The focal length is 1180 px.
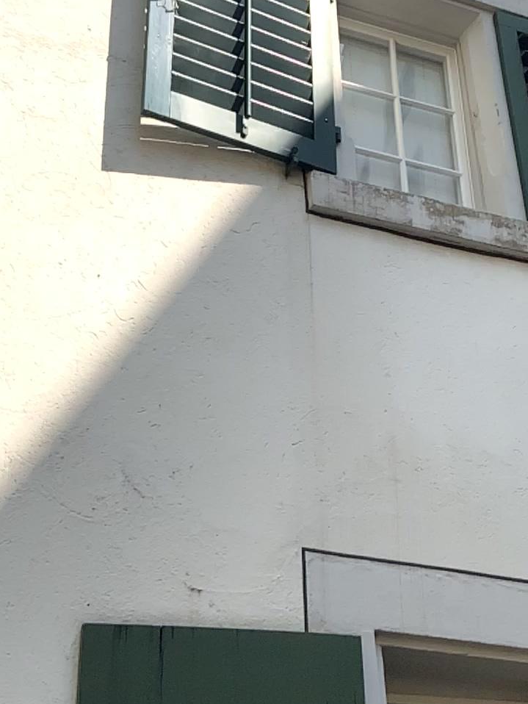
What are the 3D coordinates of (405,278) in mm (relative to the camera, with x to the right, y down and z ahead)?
(485, -251, 4005)

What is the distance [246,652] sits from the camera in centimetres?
309

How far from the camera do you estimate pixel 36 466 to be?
10.5ft

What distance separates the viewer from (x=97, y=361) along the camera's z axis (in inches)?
134

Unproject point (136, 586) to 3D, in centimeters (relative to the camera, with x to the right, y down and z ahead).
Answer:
(-34, 62, 314)

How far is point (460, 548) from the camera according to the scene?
355 centimetres

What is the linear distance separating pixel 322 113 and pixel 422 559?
197cm

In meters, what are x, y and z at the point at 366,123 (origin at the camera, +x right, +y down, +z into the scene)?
(0.42, -0.93, 4.79)

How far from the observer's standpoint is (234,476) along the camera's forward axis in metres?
3.40

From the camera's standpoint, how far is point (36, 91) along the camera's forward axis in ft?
12.5

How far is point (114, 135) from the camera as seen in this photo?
3.83m

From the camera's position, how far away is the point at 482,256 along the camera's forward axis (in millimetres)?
4188

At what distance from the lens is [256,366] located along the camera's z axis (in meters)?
3.62
